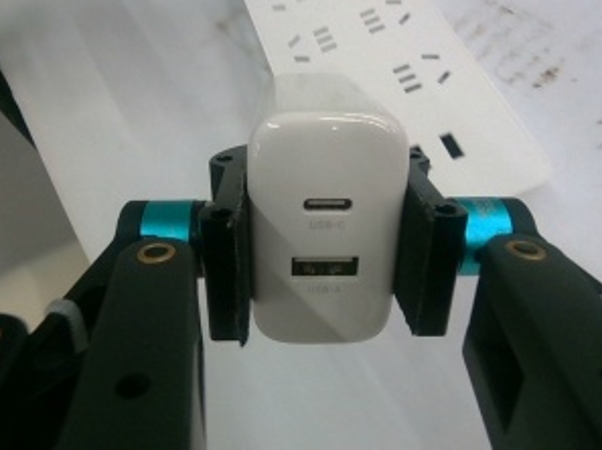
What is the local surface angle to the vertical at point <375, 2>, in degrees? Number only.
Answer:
90
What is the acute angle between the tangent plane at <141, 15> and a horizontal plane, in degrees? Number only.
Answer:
0
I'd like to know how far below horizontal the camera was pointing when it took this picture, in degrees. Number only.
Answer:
64
